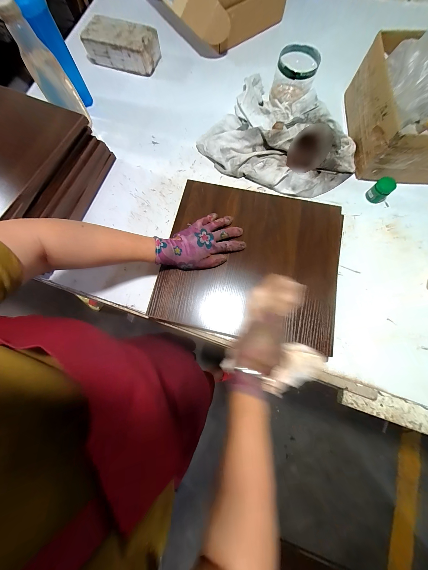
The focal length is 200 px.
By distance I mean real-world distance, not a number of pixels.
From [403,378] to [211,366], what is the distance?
3.151ft

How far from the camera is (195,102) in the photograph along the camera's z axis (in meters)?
0.65

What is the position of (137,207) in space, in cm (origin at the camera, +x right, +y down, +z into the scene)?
(-19.8, -20.1, 51.8)

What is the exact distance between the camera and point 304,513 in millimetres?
1000

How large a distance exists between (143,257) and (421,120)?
0.66m

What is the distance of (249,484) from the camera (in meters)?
0.23

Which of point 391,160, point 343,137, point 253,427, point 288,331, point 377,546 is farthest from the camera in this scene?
point 377,546

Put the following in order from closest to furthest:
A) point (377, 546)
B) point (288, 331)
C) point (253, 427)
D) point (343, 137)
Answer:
1. point (253, 427)
2. point (288, 331)
3. point (343, 137)
4. point (377, 546)

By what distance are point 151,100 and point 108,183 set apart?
0.34m

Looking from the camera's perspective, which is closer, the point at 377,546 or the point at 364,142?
the point at 364,142

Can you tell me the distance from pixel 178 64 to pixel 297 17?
18.03 inches

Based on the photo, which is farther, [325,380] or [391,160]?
[391,160]

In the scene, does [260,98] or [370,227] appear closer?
[370,227]

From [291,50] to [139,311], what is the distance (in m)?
0.76

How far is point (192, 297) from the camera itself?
0.42 m

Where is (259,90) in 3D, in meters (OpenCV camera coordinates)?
(0.138, -0.588, 0.604)

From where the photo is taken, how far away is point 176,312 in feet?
1.35

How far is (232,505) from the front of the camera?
0.743ft

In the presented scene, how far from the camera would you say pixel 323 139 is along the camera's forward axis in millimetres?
494

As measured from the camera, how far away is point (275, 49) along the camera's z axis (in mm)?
657

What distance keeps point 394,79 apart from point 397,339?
56.7 centimetres

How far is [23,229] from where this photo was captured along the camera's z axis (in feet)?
0.86

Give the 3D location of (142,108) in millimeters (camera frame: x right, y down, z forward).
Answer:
(-233, -571, 648)
